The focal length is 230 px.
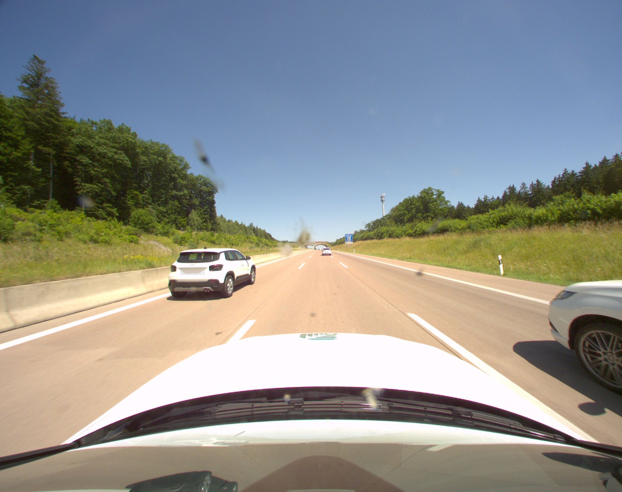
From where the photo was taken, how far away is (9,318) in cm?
462

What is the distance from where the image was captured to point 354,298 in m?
6.88

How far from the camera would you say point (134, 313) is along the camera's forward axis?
5555 mm

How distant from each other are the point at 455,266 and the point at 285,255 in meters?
29.8

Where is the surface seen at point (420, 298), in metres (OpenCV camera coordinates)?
(3.01, 1.52, 6.68)

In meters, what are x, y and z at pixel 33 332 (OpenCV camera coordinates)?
(-5.33, 1.63, 4.40)

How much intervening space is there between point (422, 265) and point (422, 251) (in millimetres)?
12241

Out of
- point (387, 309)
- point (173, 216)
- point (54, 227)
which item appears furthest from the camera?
point (173, 216)

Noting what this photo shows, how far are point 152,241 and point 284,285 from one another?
55.7 metres

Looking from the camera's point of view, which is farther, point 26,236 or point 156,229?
point 156,229

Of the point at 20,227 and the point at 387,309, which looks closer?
the point at 387,309

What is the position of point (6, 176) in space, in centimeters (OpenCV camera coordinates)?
(-5234, -1142, 3942)

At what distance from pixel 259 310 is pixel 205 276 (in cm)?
162

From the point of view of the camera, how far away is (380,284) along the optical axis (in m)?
9.27

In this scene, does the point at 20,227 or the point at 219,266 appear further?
the point at 20,227

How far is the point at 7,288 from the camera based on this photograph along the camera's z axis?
15.4 feet

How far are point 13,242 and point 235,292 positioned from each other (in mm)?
36962

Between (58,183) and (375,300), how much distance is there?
8126 cm

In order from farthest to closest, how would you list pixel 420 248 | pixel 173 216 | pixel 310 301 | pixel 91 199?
1. pixel 173 216
2. pixel 91 199
3. pixel 420 248
4. pixel 310 301

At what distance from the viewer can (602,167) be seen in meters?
76.5

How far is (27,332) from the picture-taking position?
4.33 m

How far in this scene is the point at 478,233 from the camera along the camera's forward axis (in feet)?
80.5

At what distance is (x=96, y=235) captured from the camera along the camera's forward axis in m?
39.0
